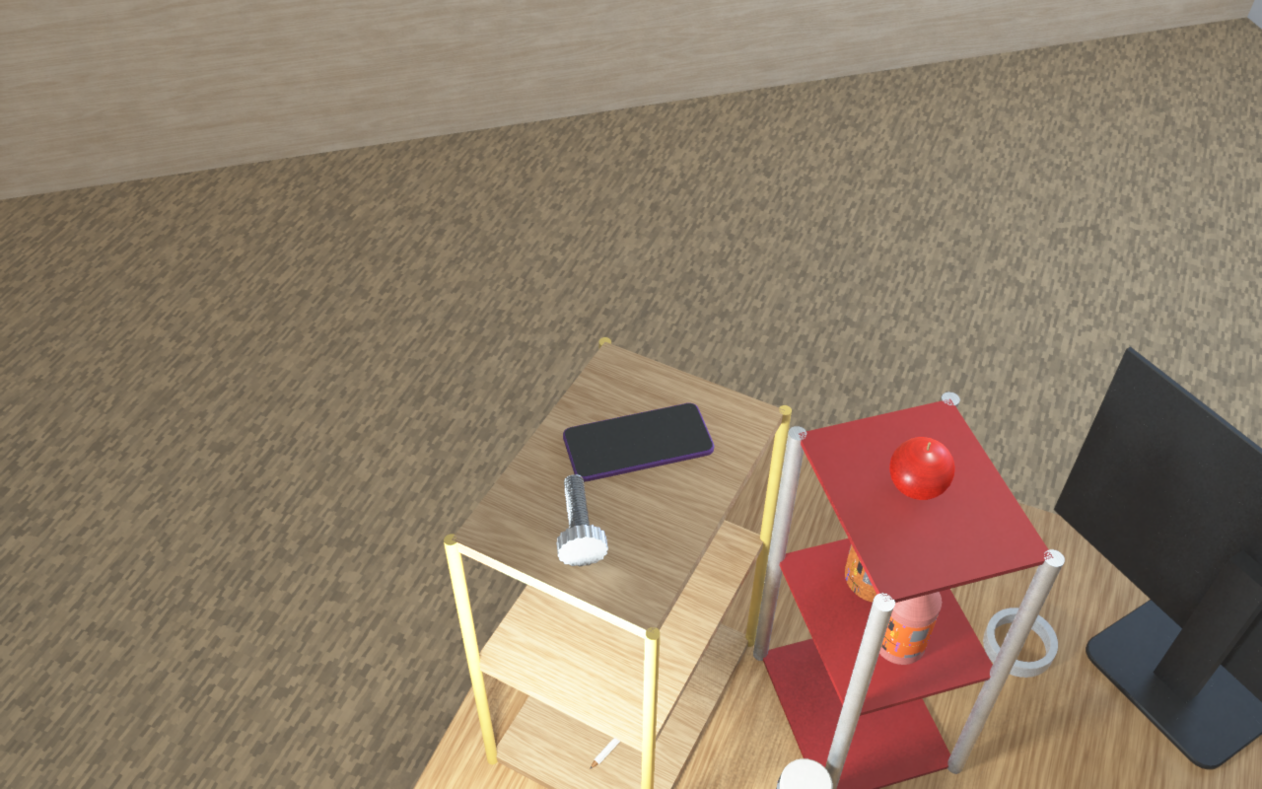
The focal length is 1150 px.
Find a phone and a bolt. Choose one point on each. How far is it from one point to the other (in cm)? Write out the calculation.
Phone: pixel (637, 442), depth: about 121.3 cm
Bolt: pixel (580, 536), depth: about 108.5 cm
Gap in the image plane: about 9.9 cm
Depth gap = 121.3 - 108.5 = 12.8 cm
Straight-line distance = sqrt(gap in the image plane^2 + depth gap^2) = sqrt(9.9^2 + 12.8^2) = 16.2 cm
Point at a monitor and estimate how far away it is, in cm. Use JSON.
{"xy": [1182, 552], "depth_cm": 147.5}
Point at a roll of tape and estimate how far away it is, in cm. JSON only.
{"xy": [1038, 628], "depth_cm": 161.8}
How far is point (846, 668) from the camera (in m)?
1.321
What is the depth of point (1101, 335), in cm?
320.8
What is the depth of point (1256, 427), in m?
2.980
